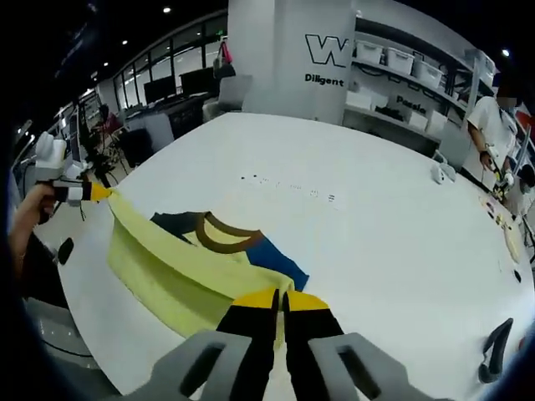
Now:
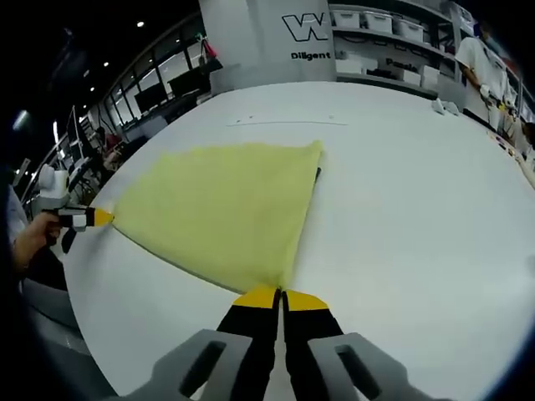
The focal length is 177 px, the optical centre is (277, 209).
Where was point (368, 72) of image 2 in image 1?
[376, 109]
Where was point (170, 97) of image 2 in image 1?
[178, 91]
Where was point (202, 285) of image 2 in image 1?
hidden
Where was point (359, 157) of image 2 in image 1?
[343, 261]
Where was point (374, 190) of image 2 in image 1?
[345, 299]
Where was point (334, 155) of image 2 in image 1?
[324, 256]
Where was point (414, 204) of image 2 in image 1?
[372, 312]
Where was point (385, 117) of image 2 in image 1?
[382, 198]
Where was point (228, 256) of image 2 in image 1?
hidden
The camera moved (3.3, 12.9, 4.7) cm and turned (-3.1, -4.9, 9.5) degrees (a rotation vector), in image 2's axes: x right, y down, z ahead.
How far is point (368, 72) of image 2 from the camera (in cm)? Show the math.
Same point in image 1: (376, 109)
Lens distortion: too large to triangulate
Depth by eye ≈ 130.8 cm
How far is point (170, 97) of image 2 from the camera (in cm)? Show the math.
Same point in image 1: (178, 91)
Lens distortion: too large to triangulate
Depth by eye ≈ 285.1 cm
